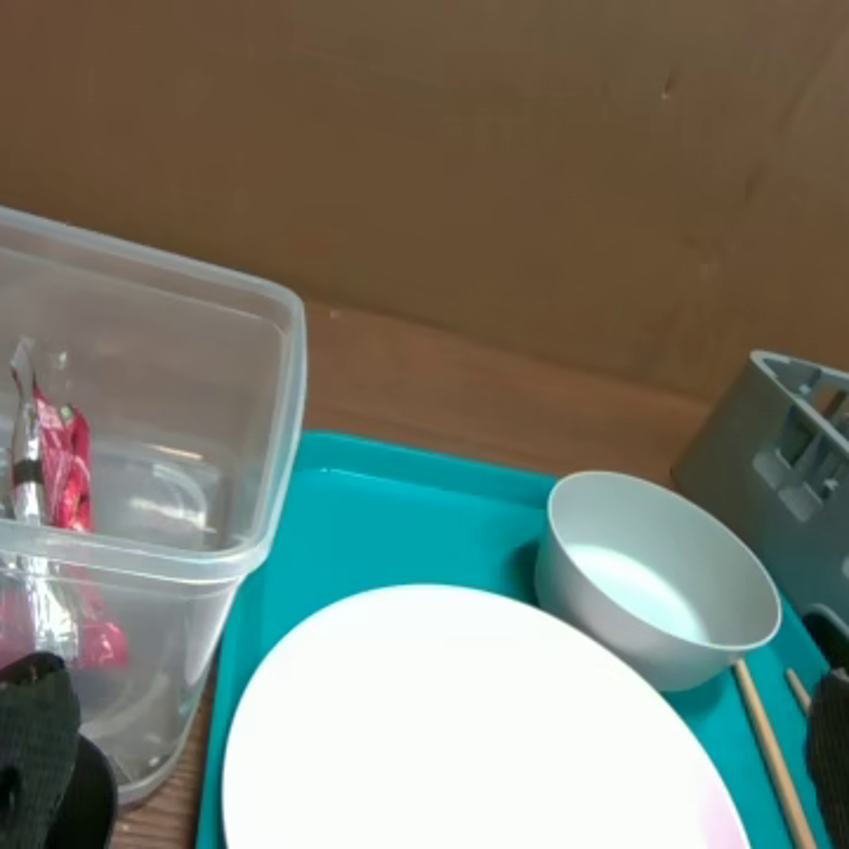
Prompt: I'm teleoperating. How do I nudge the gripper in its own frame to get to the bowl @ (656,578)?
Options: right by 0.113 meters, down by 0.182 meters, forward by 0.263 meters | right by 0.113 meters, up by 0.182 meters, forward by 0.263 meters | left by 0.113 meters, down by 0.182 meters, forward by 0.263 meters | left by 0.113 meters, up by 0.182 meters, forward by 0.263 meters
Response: right by 0.113 meters, down by 0.182 meters, forward by 0.263 meters

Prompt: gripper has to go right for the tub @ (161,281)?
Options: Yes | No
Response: No

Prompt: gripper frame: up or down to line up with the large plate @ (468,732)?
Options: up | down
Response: down

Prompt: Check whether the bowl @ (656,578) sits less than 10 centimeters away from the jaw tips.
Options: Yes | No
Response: No

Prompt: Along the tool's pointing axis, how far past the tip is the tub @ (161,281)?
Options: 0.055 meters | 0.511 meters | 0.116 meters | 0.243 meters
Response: 0.243 meters

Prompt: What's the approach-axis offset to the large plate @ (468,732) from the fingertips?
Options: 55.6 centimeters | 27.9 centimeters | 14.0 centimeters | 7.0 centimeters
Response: 14.0 centimeters

